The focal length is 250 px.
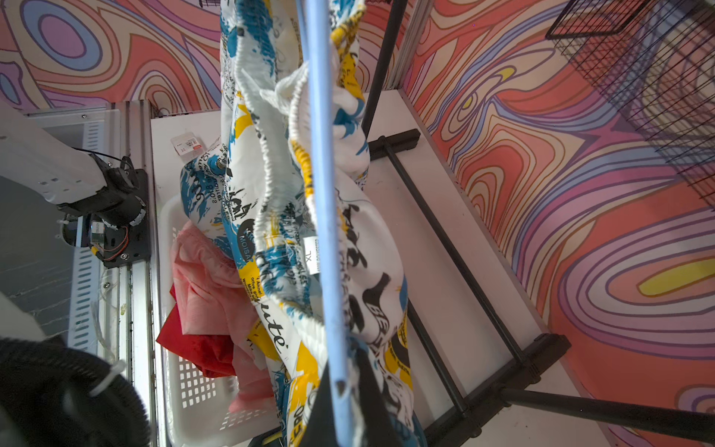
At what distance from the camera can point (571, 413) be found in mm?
338

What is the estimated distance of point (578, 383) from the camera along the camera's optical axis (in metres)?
0.534

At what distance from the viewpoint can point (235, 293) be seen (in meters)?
0.353

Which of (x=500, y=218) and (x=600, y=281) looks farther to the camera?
(x=500, y=218)

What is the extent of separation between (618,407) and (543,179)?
1.229ft

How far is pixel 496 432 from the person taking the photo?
455 millimetres

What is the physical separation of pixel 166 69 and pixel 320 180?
757 millimetres

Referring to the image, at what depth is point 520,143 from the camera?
0.556 m

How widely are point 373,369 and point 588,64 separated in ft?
1.956

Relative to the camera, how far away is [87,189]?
33.6cm

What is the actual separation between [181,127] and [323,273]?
2.348ft

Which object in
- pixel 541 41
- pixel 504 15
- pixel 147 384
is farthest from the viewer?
pixel 504 15

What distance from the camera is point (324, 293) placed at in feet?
0.208

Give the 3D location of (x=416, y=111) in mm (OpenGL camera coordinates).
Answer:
(187, 336, -813)

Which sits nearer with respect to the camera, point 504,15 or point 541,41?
point 541,41

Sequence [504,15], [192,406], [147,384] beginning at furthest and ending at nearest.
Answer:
[504,15]
[147,384]
[192,406]

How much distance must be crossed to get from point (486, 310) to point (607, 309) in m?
0.201

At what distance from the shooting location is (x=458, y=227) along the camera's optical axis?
63.4 centimetres

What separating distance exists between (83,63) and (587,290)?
1.116m

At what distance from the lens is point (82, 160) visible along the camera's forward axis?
12.80 inches

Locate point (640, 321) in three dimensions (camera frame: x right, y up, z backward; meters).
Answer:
(0.474, -0.153, -0.445)

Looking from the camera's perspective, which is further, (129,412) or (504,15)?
(504,15)

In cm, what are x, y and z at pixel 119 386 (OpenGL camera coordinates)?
(-15.2, -9.7, -15.2)
